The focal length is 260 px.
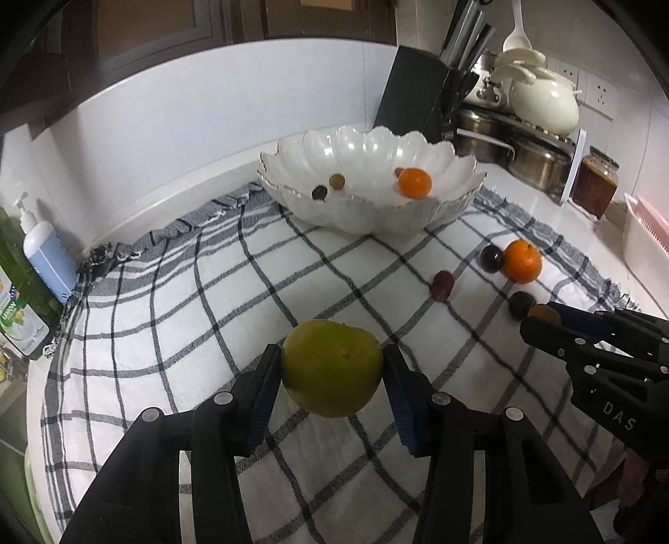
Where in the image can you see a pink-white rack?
(646, 234)

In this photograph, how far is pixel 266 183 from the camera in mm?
246

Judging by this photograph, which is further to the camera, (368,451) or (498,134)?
(498,134)

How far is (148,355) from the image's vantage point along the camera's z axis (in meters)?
0.185

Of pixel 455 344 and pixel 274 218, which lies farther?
pixel 274 218

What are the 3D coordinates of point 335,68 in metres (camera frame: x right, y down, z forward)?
(0.007, -0.396, 0.348)

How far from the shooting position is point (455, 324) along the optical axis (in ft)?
0.632

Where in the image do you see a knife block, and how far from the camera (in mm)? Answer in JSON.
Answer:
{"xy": [422, 96], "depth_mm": 313}

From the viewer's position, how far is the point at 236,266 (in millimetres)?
256

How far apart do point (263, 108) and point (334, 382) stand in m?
0.417

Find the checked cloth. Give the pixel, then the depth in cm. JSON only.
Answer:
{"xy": [201, 301], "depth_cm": 22.5}

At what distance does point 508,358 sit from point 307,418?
0.160 metres

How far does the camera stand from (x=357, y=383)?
9.4 cm

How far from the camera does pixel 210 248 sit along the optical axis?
280mm

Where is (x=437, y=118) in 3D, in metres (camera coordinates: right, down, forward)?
(0.175, -0.274, 0.332)

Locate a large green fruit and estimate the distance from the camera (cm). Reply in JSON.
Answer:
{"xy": [331, 366], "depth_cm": 9.4}

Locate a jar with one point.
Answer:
(594, 186)

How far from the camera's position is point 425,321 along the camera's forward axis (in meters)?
0.197

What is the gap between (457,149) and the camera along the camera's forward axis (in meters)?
0.458

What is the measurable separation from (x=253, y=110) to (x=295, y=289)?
0.311 meters

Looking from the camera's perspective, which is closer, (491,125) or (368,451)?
(368,451)

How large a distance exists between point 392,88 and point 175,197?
15.88 inches
